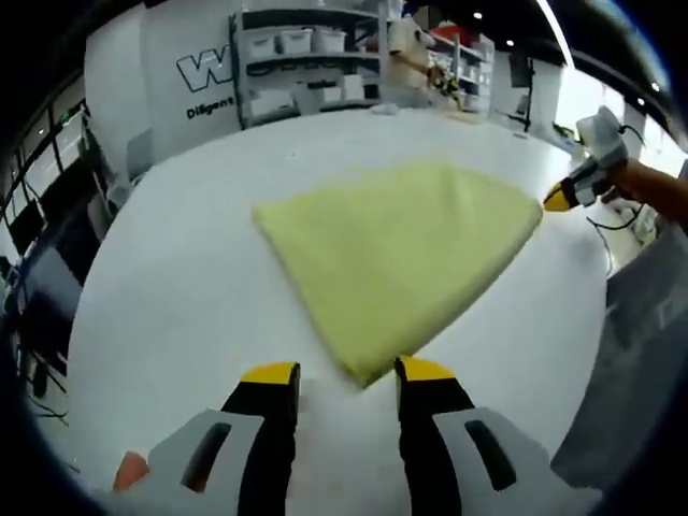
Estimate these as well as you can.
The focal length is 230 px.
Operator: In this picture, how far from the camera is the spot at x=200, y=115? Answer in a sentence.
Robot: The image puts the spot at x=200, y=115 at a depth of 65.3 in.
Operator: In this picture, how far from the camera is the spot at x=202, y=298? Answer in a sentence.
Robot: The image puts the spot at x=202, y=298 at a depth of 7.0 in.
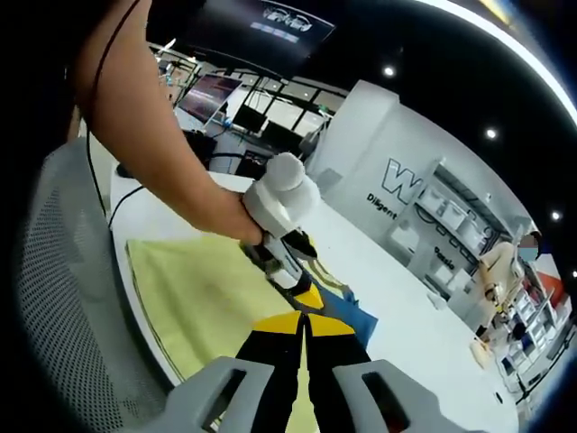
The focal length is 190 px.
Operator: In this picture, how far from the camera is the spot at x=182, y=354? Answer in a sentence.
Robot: The image puts the spot at x=182, y=354 at a depth of 5.8 in.
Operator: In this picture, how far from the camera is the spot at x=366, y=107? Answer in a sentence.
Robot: The image puts the spot at x=366, y=107 at a depth of 90.8 in.
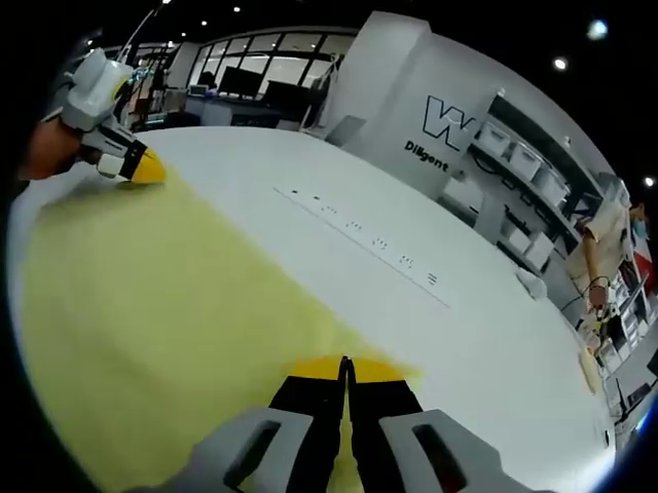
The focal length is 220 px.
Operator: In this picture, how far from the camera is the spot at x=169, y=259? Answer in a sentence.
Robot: The image puts the spot at x=169, y=259 at a depth of 4.9 in.
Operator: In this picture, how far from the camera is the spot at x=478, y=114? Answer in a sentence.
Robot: The image puts the spot at x=478, y=114 at a depth of 62.7 in.
